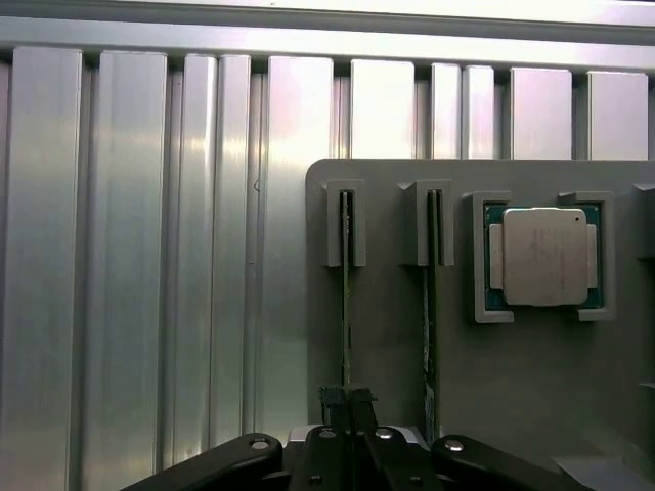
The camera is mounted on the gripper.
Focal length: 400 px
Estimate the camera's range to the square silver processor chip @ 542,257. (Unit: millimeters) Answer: 174mm
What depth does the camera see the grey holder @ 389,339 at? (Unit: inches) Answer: 7.2in
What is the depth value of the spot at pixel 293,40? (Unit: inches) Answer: 7.6in
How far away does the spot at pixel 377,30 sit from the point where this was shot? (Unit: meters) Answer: 0.197m
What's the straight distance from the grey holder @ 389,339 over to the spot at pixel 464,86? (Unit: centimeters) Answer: 12.9cm
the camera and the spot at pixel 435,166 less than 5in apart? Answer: nope
